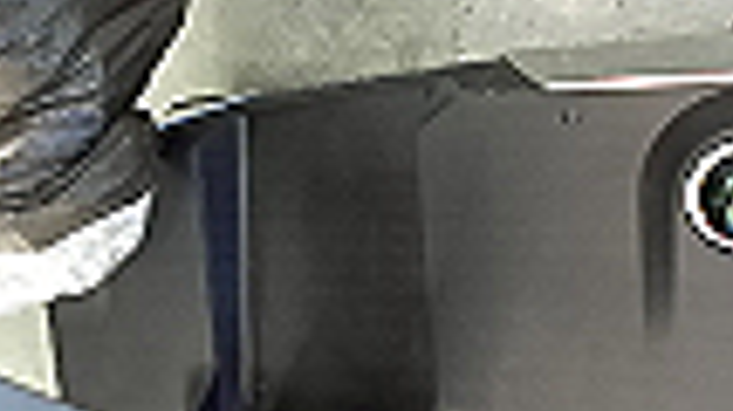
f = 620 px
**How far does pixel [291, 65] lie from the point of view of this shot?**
I'd say 721 mm.

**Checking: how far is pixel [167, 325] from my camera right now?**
Around 512 mm.

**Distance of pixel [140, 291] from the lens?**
Pixel [140, 291] sits about 526 mm away.

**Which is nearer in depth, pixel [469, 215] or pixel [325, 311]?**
Pixel [469, 215] is nearer.

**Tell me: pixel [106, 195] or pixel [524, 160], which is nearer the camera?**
Pixel [524, 160] is nearer the lens.

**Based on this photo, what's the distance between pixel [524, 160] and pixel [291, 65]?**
Roughly 456 mm.

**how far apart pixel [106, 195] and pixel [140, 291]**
Just about 158 mm.

